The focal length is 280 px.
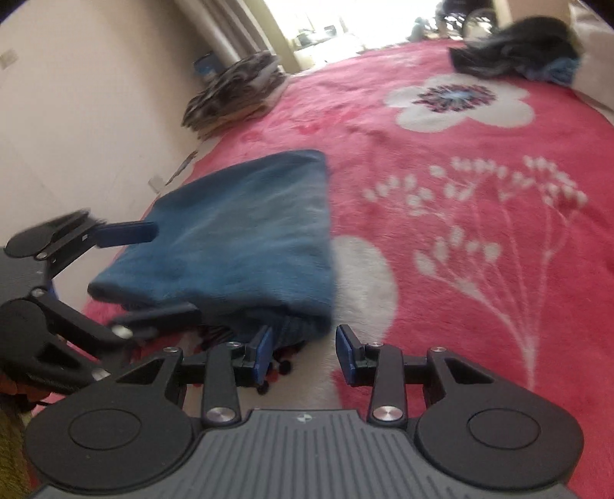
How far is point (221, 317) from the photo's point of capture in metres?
0.195

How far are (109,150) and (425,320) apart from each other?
143.2 centimetres

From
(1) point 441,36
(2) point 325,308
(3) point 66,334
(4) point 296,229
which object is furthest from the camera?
(1) point 441,36

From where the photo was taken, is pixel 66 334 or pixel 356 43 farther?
pixel 356 43

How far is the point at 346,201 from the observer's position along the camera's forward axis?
0.866 feet

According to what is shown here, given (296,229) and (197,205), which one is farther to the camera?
(197,205)

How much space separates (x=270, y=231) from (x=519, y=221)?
0.200 meters

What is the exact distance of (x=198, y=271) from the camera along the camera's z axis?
22.7cm

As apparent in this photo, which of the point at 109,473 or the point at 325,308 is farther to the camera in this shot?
the point at 325,308

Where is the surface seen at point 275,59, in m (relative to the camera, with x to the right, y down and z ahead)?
(-0.076, -0.552, 0.630)

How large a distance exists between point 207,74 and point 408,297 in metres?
1.776

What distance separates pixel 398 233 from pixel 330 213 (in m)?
0.071

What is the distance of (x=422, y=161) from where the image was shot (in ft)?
0.841

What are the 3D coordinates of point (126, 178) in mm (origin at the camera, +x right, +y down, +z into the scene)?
(-845, -409, 1140)

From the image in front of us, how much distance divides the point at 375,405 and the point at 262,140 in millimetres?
503

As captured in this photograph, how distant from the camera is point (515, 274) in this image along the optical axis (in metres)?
0.147

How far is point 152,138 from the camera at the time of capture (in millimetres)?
1244

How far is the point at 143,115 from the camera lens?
1.172m

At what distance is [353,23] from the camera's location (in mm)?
1603

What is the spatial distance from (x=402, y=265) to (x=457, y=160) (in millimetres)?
136

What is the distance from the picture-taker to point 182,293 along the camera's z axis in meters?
0.201

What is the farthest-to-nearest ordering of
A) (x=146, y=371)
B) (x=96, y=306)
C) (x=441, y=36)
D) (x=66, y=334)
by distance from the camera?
(x=441, y=36) > (x=96, y=306) > (x=66, y=334) > (x=146, y=371)

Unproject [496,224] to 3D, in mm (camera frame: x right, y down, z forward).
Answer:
(141, -29, 175)
